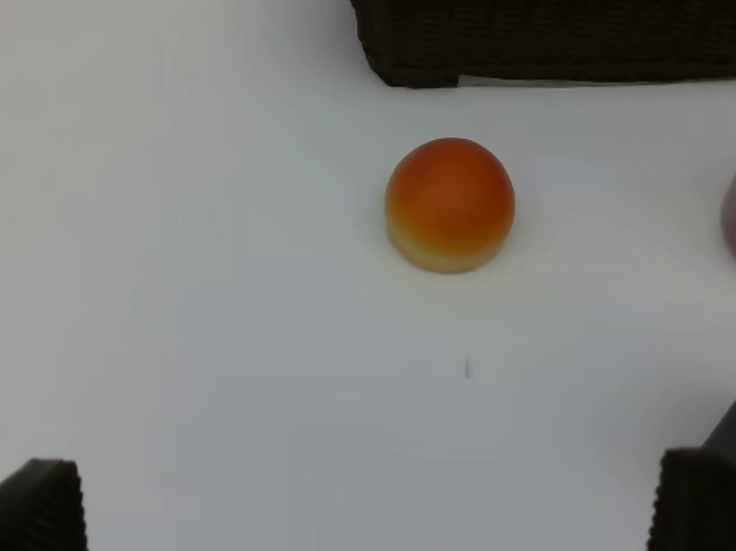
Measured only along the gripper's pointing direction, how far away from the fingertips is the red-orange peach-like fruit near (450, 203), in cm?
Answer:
About 30.0 cm.
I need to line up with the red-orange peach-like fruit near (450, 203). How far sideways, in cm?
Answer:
5.0 cm to the right to line up with the red-orange peach-like fruit near (450, 203).
